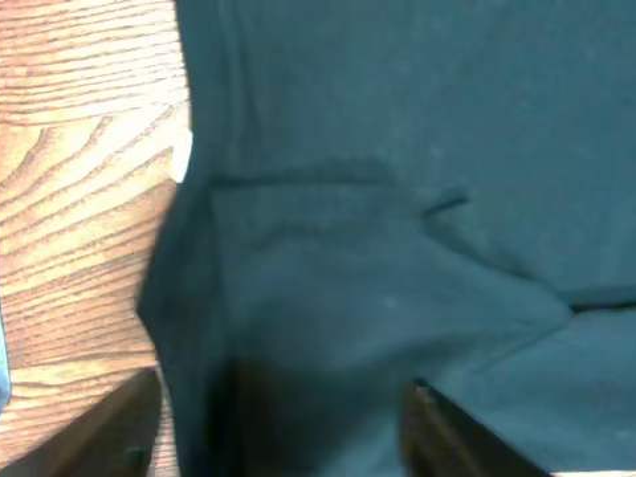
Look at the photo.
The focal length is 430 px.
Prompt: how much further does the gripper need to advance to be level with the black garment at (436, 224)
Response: About 5.5 inches

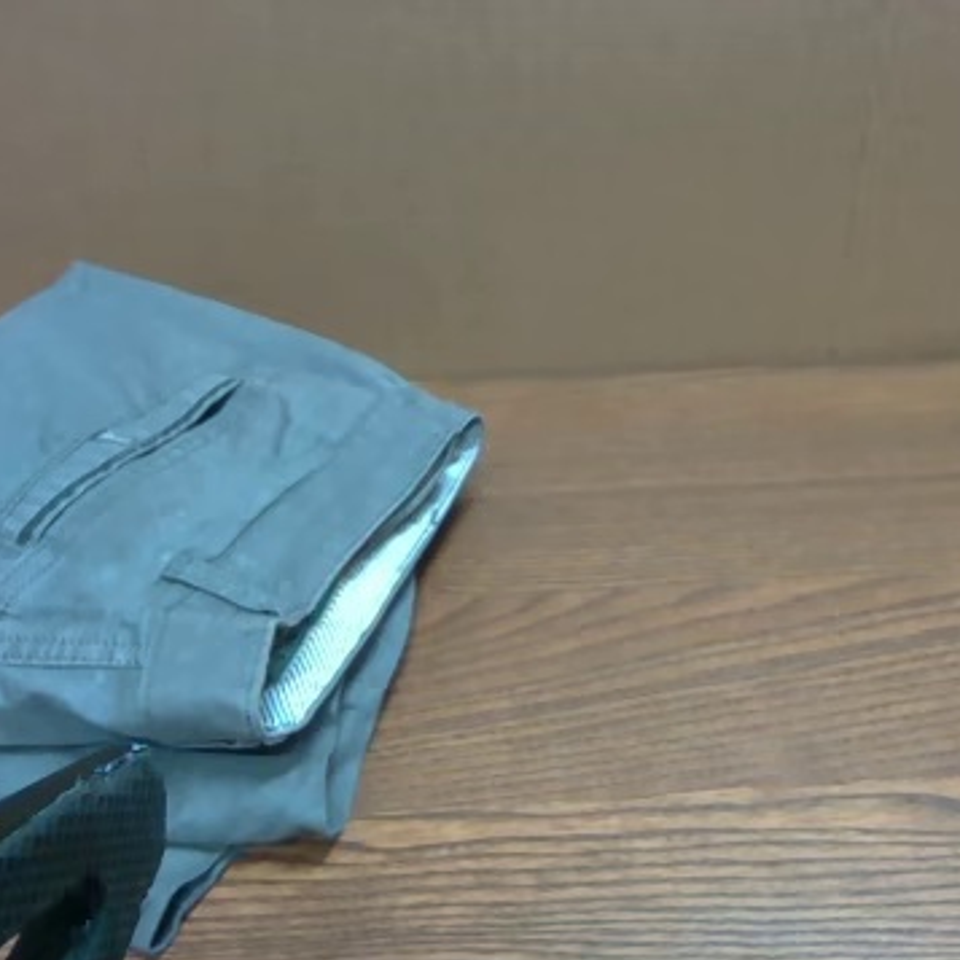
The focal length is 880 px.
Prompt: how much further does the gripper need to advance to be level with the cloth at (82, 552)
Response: About 7.6 inches

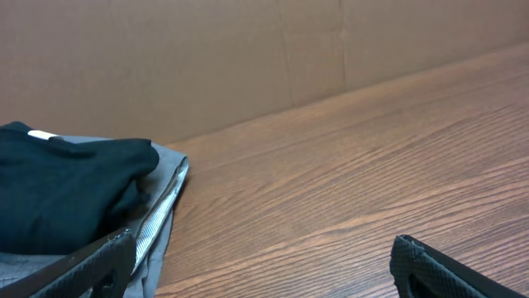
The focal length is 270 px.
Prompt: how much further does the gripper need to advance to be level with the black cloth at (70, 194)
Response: About 5.8 inches

